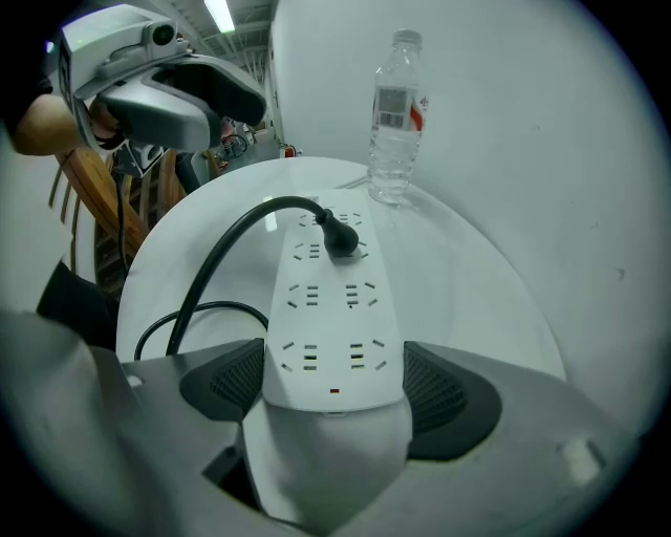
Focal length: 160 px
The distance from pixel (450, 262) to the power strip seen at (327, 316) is 16.4 cm.
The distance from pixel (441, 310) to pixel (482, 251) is 13.0 cm.
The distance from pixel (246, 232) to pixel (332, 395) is 21.3 cm.
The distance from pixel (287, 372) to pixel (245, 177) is 38.7 cm.
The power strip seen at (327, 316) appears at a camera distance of 10.8 cm.
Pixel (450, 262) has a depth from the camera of 17.0 cm.
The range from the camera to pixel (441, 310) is 13.8 cm.
